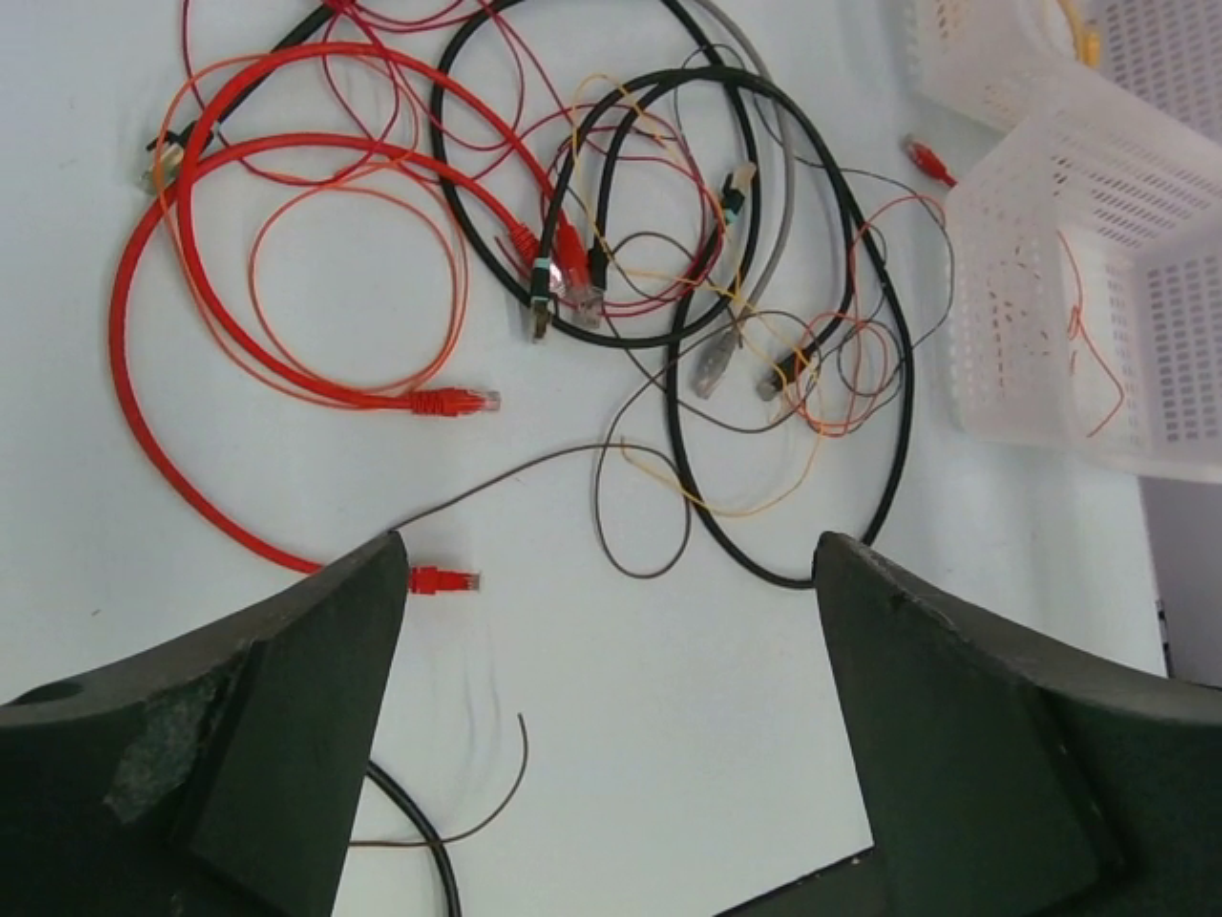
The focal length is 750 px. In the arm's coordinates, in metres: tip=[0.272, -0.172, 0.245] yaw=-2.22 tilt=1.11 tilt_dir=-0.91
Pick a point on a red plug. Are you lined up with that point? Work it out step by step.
Red plug: at (426, 581)
Where the gripper would land if lowered straight down: (382, 573)
Offset right in the image ≈ 0.018 m
Offset up in the image ≈ -0.004 m
Image right, in the arm's axes = (cos(yaw), sin(yaw)) = (cos(-2.22), sin(-2.22)) = (-0.605, -0.797)
Image up, in the arm's axes = (-sin(yaw), cos(yaw)) = (0.797, -0.605)
Move = offset right · image right + offset up · image up = 0.018 · (-0.605, -0.797) + (-0.004) · (0.797, -0.605) = (-0.014, -0.012) m
New position = tip + move = (0.272, -0.172) + (-0.014, -0.012) = (0.258, -0.184) m
Length of the move = √((-0.014)² + (-0.012)²) = 0.018 m
Lined up (within 0.02 m)? 0.018 < 0.02, so yes
